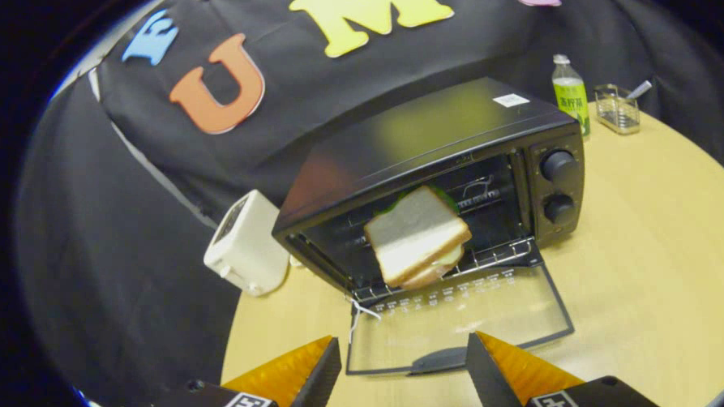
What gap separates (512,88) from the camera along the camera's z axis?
0.253 metres

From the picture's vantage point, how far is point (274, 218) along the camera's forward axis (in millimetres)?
578

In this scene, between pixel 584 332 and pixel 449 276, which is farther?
pixel 449 276

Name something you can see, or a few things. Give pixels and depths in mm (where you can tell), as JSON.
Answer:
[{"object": "handle", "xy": [438, 361], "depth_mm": 221}, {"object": "clear holder", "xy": [616, 109]}, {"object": "round wooden table", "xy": [657, 266]}, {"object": "green-labelled bottle", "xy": [569, 93], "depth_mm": 309}, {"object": "white toaster", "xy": [247, 244], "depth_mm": 460}, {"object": "black toaster oven", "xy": [438, 144], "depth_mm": 217}]

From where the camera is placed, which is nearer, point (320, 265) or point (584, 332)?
point (584, 332)

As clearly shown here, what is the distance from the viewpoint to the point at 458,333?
9.56 inches

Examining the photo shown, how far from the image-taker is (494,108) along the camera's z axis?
0.753ft

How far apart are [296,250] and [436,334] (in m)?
0.194

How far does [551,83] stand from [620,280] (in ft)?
2.268

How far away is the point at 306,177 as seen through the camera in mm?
319

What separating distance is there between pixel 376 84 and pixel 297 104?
217 millimetres

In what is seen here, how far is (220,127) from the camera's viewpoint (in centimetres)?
68.9

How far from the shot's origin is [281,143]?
0.719 m

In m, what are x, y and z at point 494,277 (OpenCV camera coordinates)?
(0.160, 0.101, 0.275)

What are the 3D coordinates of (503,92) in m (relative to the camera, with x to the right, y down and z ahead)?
(0.161, -0.165, 0.257)

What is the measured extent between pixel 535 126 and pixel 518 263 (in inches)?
6.90

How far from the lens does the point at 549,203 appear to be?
0.211m
